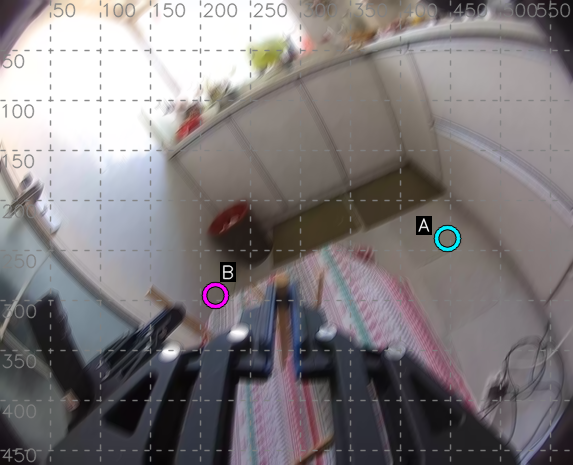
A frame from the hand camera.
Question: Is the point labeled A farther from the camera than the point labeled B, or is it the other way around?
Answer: the point labeled B

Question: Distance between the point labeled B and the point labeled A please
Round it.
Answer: 108 centimeters

